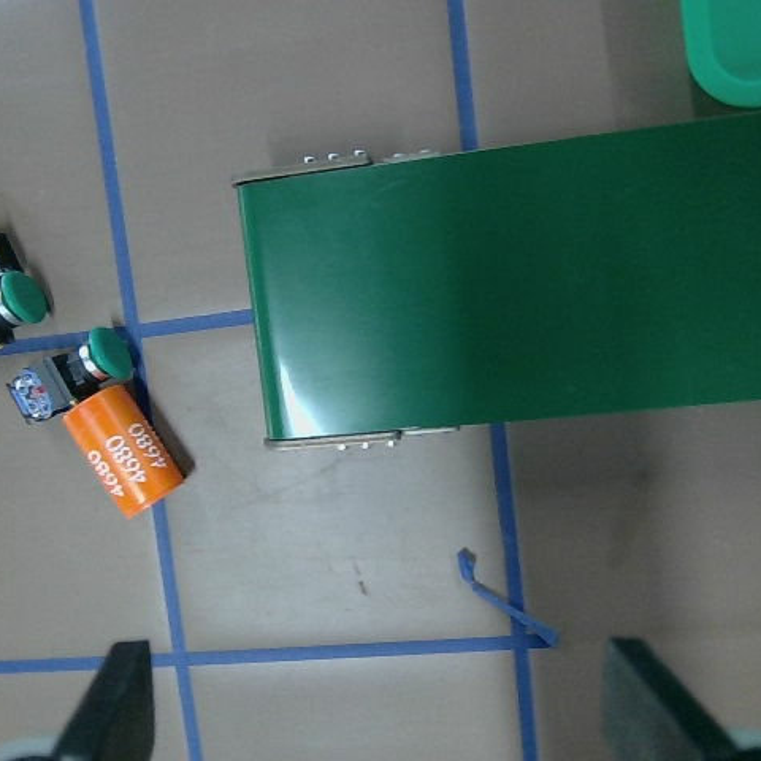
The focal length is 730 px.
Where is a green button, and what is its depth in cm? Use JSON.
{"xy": [110, 352], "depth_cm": 48.6}
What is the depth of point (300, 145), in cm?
47.9
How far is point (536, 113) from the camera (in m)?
0.457
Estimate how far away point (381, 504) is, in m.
0.497
